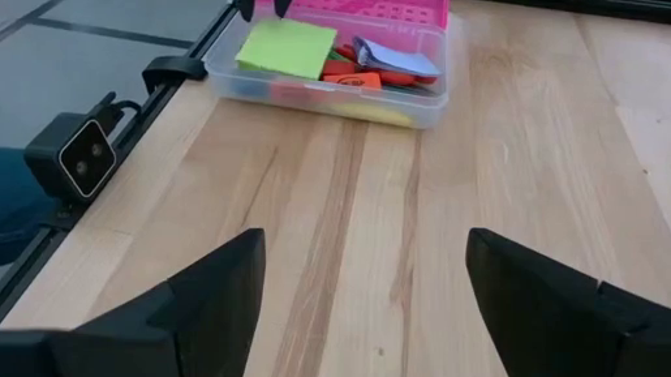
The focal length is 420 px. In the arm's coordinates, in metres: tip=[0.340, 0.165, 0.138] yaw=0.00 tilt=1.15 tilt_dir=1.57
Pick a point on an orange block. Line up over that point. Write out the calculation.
Orange block: at (368, 80)
Going straight down, the gripper lands: below the picture
Error right in the picture ~ 0.029 m
Error up in the picture ~ 0.258 m
Picture right, in the arm's axes = (cos(yaw), sin(yaw)) = (cos(0.00), sin(0.00)) = (1.000, 0.000)
Picture up, in the arm's axes = (-sin(yaw), cos(yaw)) = (0.000, 1.000)
Move = error right * picture right + error up * picture up = 0.029 * (1.000, 0.000) + 0.258 * (0.000, 1.000) = (0.029, 0.258) m
Target = tip + move = (0.340, 0.165) + (0.029, 0.258) = (0.369, 0.423) m
Distance to move = sqrt(0.029**2 + 0.258**2) = 0.260 m
Lined up before the move (within 0.02 m)? 0.260 >= 0.02, so no
